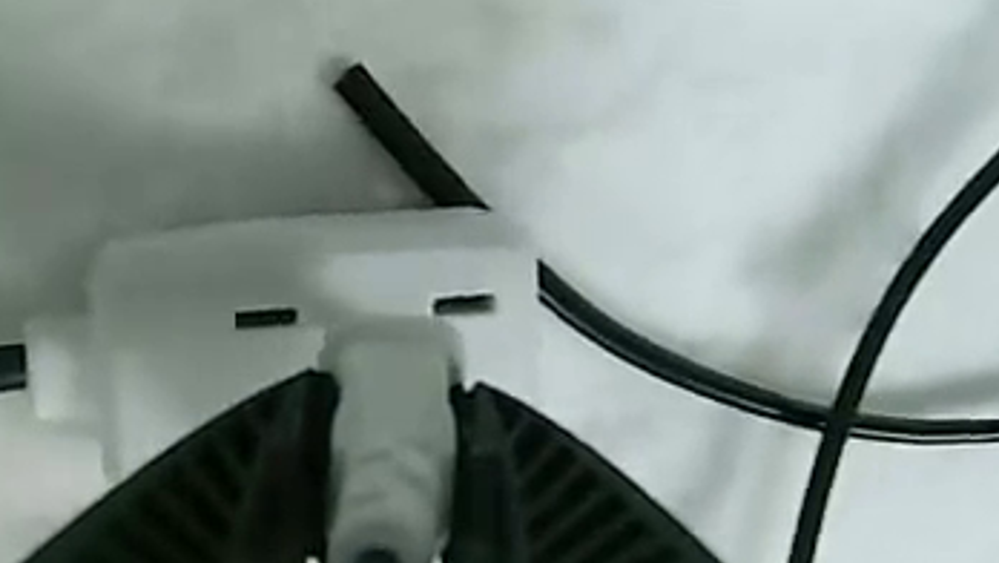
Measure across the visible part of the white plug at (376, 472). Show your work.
Actual size ≈ 1.2 cm
Endpoints: (331, 474), (455, 471)
Size in the image = √((455 - 331)² + (474 - 471)²) = 124 px
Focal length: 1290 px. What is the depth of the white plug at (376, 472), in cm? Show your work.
Distance = focal length × actual size / size in the image = 1290 × 1.2 / 124 = 12.5 cm
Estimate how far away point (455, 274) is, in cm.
16.0
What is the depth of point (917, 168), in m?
0.19
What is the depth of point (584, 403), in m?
0.18
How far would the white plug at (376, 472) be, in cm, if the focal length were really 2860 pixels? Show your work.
Distance = focal length × actual size / size in the image = 2860 × 1.2 / 124 = 27.7 cm
